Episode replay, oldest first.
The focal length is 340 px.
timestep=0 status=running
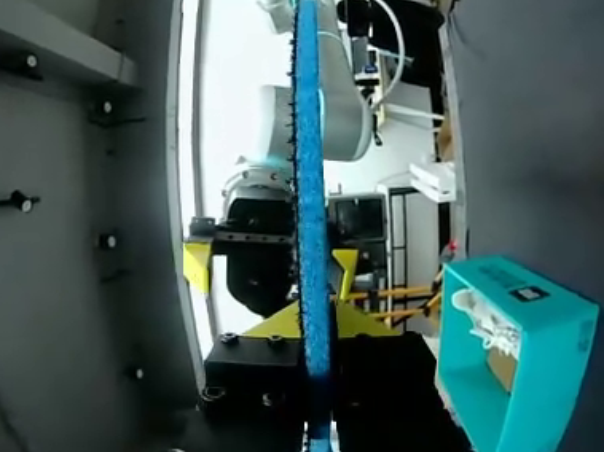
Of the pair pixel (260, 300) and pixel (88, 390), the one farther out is pixel (88, 390).
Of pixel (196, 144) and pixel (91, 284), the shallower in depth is pixel (91, 284).
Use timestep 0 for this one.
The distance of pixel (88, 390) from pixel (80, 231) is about 1.49 meters.
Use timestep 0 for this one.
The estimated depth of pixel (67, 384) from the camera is 2.12 meters.
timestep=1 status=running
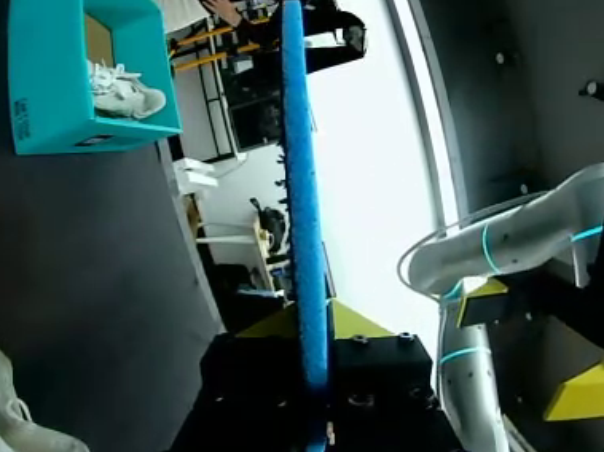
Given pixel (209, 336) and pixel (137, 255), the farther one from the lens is pixel (209, 336).
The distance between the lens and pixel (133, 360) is 0.50 meters.
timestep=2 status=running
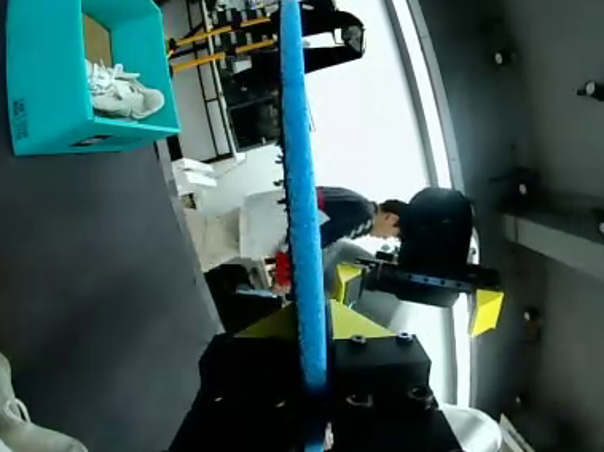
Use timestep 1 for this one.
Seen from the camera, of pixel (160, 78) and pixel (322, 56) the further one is pixel (322, 56).
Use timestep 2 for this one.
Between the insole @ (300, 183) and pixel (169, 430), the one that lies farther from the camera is pixel (169, 430).
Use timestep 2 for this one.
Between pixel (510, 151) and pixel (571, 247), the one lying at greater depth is pixel (510, 151).
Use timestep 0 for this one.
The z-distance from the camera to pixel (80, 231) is 2.56 meters.
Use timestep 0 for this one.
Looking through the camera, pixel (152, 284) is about 3.20 meters away.
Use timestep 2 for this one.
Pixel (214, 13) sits 2.46 meters from the camera.
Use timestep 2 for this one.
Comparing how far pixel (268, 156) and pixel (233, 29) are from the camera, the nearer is pixel (233, 29).
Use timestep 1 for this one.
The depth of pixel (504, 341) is 3.28 meters.
